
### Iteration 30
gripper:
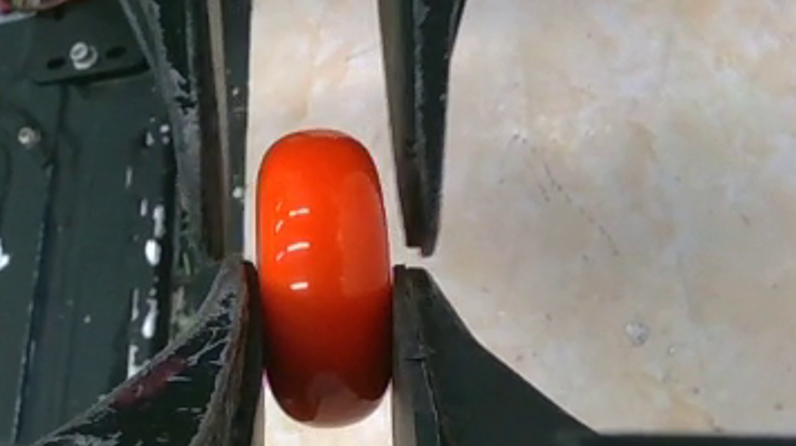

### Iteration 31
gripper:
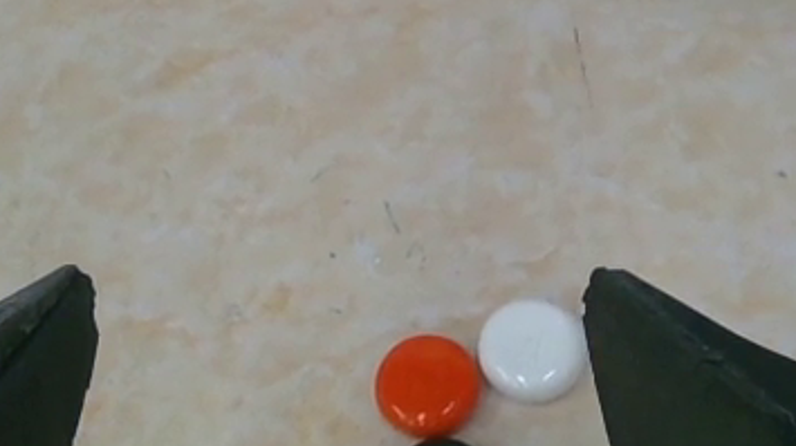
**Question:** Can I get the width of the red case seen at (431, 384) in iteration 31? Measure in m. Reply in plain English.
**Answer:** Close to 0.05 meters.

